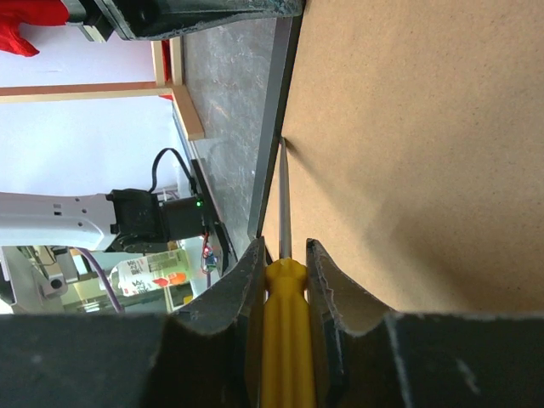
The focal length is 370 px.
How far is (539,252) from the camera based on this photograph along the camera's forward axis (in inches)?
3.27

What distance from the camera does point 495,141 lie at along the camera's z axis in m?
0.089

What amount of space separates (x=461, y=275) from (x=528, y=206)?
31mm

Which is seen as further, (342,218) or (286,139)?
(286,139)

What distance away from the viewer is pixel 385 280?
0.146 meters

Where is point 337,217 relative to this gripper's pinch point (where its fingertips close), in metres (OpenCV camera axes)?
(0.025, -0.011, 0.026)

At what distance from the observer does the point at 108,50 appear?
663mm

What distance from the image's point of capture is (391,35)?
0.118 metres

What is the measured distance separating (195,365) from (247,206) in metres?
0.343

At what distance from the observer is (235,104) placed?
0.359m

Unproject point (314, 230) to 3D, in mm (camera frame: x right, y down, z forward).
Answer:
(24, 15, 204)

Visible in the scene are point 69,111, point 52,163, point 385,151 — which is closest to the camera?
point 385,151

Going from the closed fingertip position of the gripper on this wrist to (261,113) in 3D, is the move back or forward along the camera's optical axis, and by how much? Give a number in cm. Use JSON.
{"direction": "forward", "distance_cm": 14.5}

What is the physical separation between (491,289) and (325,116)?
10.3 cm

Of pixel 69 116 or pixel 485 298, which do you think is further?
pixel 69 116

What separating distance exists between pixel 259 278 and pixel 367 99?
0.078 metres

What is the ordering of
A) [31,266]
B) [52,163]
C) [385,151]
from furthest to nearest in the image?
1. [31,266]
2. [52,163]
3. [385,151]

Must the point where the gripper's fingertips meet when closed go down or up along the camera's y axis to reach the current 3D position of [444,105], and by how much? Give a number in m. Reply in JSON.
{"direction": "up", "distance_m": 0.045}

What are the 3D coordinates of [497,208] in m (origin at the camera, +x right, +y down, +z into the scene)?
(0.059, 0.001, 0.092)

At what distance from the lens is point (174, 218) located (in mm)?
542

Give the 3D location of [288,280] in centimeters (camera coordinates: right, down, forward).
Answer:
(0.6, 2.6, 12.5)

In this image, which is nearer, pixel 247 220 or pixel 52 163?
pixel 247 220

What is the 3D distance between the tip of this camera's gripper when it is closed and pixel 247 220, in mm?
247

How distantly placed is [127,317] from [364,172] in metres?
0.125

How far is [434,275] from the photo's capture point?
4.65 inches

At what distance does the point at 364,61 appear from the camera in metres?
0.134

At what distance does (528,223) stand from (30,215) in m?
0.478
